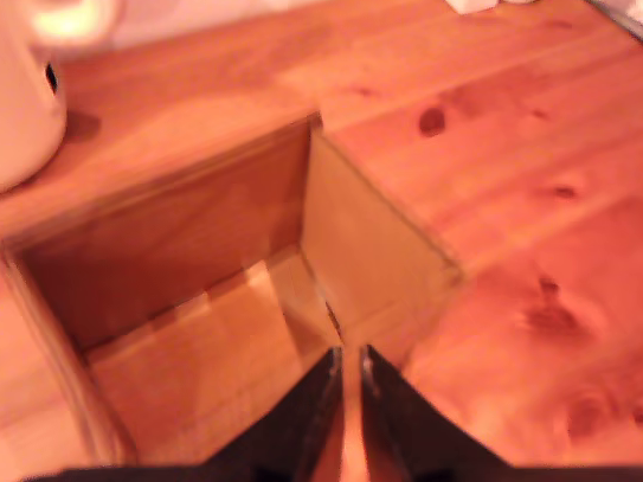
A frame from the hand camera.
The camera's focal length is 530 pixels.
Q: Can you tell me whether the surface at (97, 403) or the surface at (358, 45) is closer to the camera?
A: The surface at (97, 403), it seems.
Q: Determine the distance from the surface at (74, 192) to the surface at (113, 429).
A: About 11.9 inches, straight-line.
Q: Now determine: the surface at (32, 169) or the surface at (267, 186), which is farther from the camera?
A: The surface at (32, 169) is the farther one.
